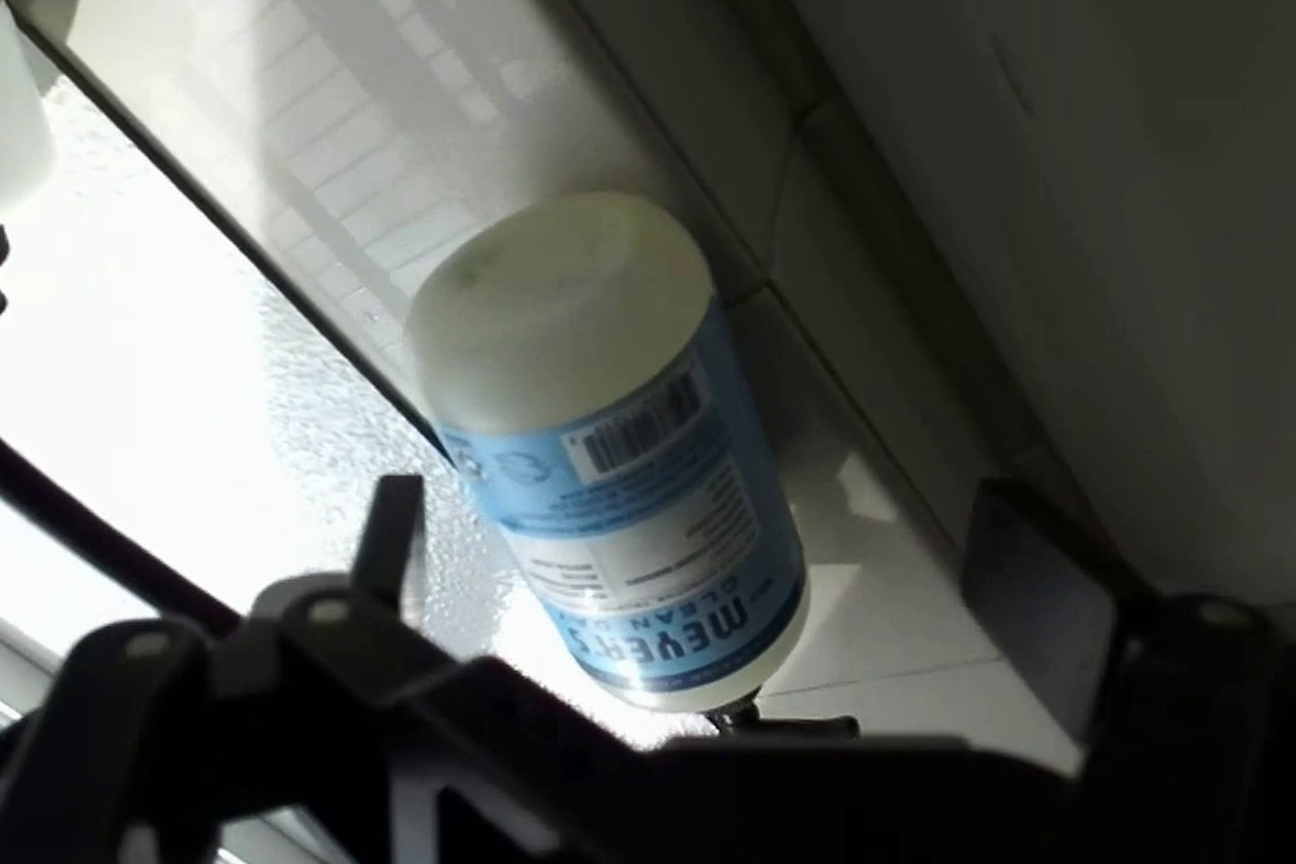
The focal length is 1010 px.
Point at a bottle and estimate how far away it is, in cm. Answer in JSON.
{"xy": [585, 402], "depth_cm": 18.9}
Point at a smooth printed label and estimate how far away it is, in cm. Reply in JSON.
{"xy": [630, 498], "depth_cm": 20.1}
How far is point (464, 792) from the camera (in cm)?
8.7
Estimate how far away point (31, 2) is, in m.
0.236
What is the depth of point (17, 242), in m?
0.288
